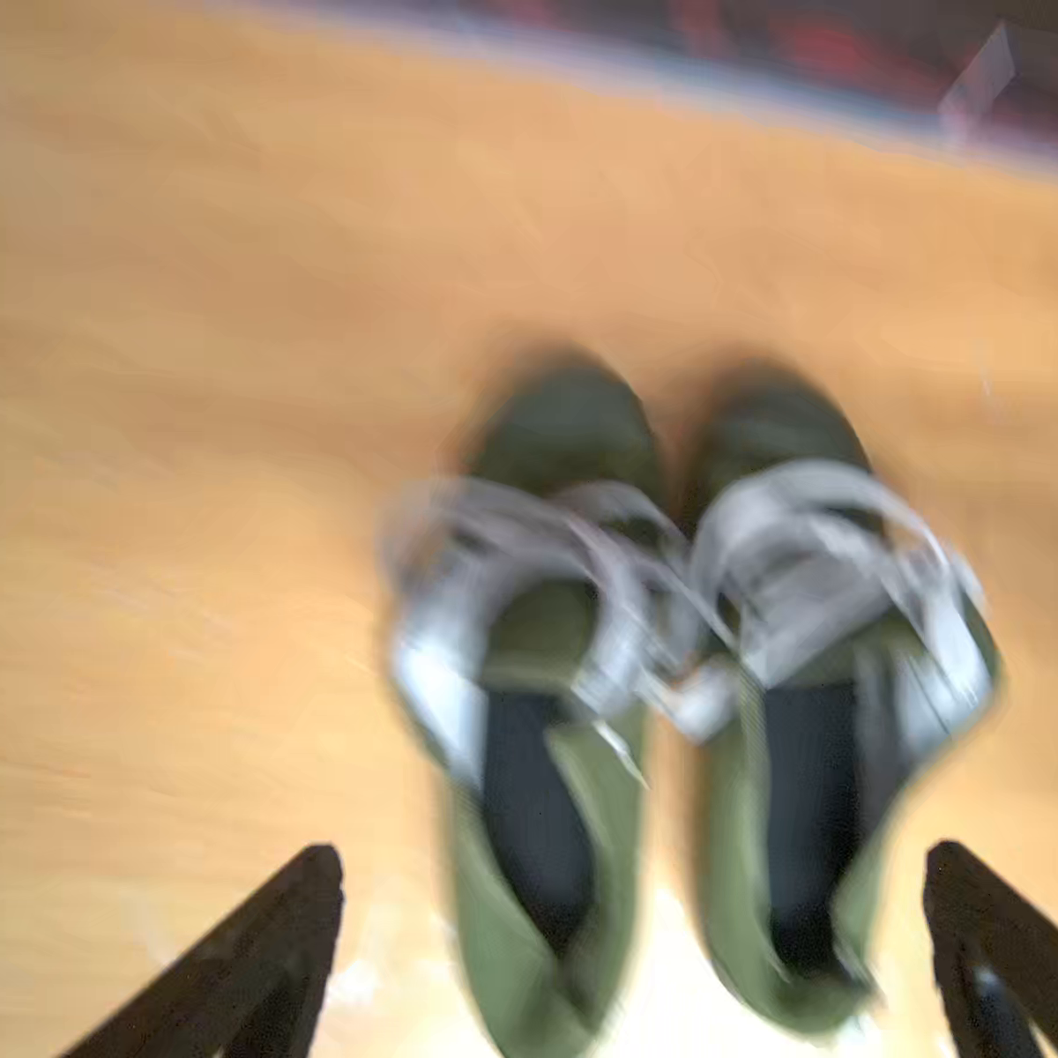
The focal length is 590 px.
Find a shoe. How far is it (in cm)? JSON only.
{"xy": [560, 755], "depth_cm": 22.4}
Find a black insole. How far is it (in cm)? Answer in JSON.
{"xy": [537, 831], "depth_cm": 22.2}
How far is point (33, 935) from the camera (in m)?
0.23
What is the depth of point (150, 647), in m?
0.25
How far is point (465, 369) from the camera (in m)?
0.30
